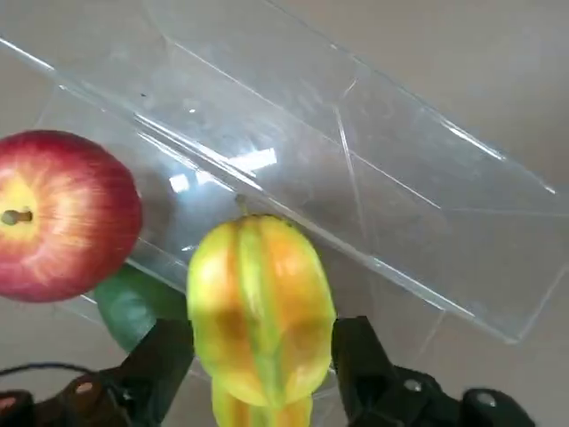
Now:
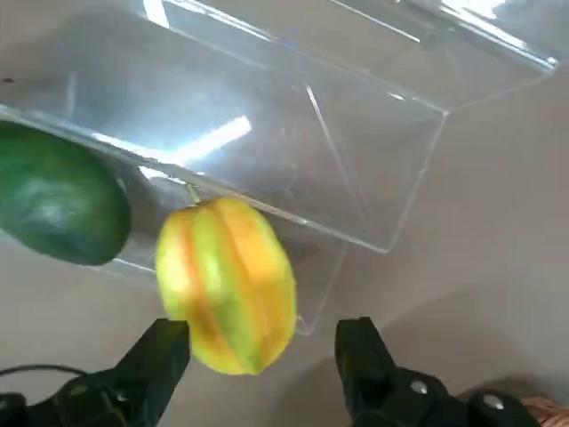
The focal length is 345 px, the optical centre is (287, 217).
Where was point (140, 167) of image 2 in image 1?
hidden
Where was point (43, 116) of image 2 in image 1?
hidden
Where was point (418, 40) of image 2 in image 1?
[439, 207]
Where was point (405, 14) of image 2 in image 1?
[432, 187]
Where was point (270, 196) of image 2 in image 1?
hidden
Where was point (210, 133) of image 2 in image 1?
hidden
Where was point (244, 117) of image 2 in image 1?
hidden
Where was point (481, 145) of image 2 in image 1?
[478, 295]
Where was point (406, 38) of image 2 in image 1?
[430, 205]
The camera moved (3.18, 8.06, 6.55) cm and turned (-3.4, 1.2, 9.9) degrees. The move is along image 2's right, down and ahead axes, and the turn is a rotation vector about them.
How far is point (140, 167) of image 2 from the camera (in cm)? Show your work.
In image 1: hidden, so can't triangulate
Depth: about 24.4 cm
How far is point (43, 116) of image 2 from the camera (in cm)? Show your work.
In image 1: hidden, so can't triangulate
Depth: about 23.2 cm
